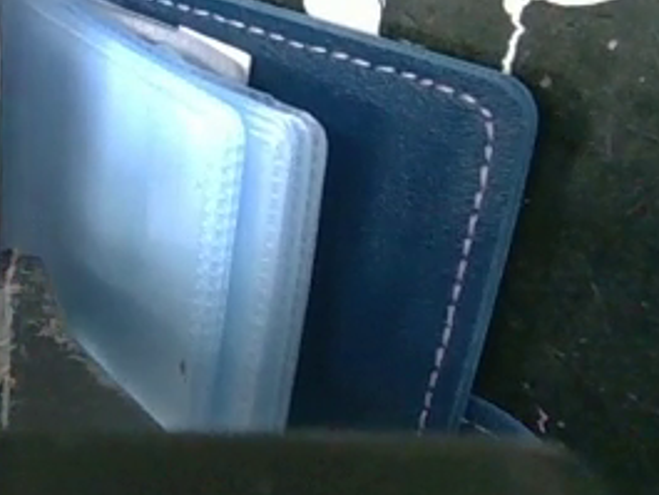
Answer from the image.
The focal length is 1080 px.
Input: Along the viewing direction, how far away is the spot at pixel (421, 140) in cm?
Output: 13.0
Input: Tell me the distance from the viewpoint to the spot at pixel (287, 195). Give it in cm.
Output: 12.8
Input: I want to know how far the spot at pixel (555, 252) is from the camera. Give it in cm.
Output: 13.1
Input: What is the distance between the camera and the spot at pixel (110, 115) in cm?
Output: 13.6
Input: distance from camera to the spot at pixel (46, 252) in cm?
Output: 15.2
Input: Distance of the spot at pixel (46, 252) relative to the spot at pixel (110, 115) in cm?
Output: 2.7
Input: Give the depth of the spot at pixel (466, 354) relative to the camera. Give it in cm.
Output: 13.6
